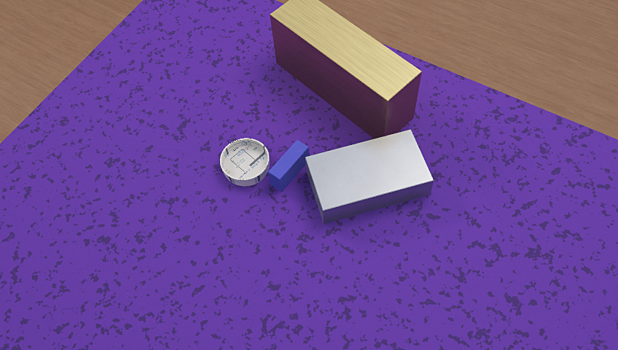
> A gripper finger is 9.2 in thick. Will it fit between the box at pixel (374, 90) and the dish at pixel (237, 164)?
Nope.
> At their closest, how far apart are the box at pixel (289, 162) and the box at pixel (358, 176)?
Around 0.3 in.
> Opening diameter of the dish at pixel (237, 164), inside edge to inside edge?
Around 2.5 in.
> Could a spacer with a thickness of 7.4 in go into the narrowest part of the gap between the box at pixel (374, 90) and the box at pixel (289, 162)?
Nope.
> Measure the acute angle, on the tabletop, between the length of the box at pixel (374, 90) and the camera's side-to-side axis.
Around 45 deg.
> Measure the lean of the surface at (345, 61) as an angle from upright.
Around 90 deg.
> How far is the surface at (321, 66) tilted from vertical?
Around 0 deg.
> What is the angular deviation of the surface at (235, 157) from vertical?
Around 90 deg.
